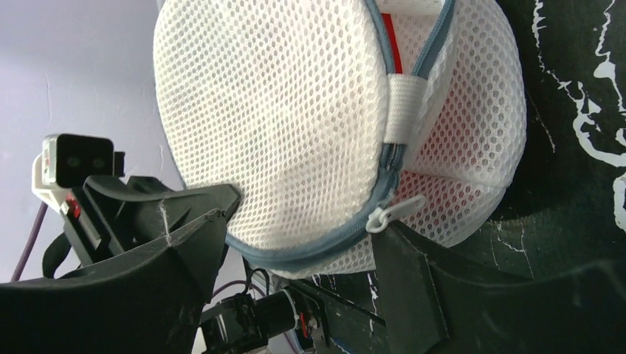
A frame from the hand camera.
Tell me how far the end effector's fingertips are from the bag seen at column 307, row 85.
[A] 3.4 cm
[B] 2.0 cm
[C] 10.6 cm
[D] 6.0 cm
Answer: [D] 6.0 cm
